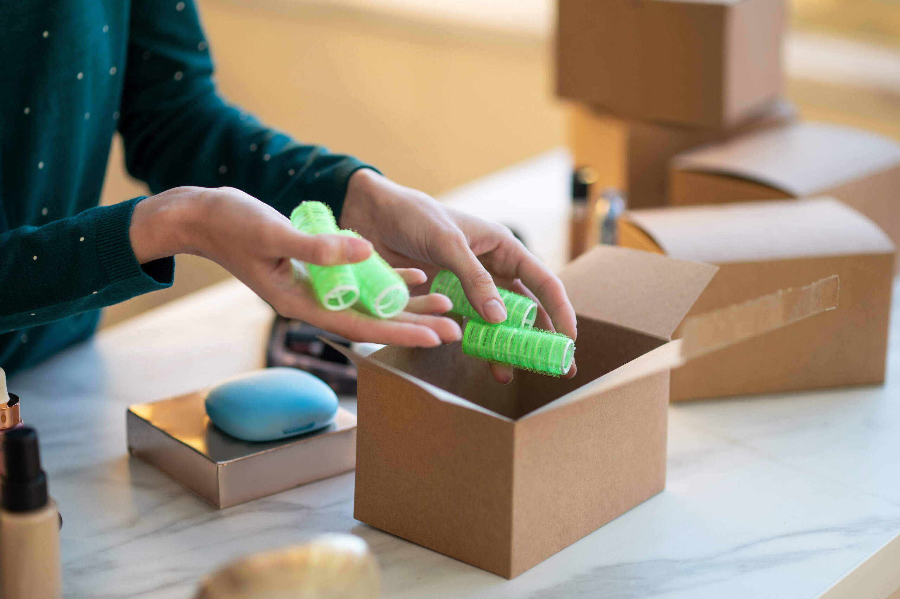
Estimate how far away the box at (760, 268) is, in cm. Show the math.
Edge pixels: (620, 242), (892, 244)
Physical span ≈ 19.5 cm
Span in the image = sqrt((892 - 620)^2 + (244 - 242)^2) = 272 px
Focal length ≈ 2120 px
Depth = focal length * physical span / span in the image = 2120 * 19.5 / 272 = 152.0 cm
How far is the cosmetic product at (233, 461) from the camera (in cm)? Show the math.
Edge pixels: (127, 435), (354, 467)
Physical span ≈ 14.7 cm
Span in the image = sqrt((354 - 127)^2 + (467 - 435)^2) = 229 px
Depth = focal length * physical span / span in the image = 2120 * 14.7 / 229 = 136.1 cm
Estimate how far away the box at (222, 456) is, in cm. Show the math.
Edge pixels: (128, 448), (355, 448)
Physical span ≈ 14.5 cm
Span in the image = 355 - 128 = 227 px
Depth = focal length * physical span / span in the image = 2120 * 14.5 / 227 = 135.4 cm
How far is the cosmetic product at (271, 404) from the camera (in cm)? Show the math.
Edge pixels: (209, 416), (333, 392)
Physical span ≈ 8.0 cm
Span in the image = sqrt((333 - 209)^2 + (416 - 392)^2) = 126 px
Depth = focal length * physical span / span in the image = 2120 * 8.0 / 126 = 134.6 cm
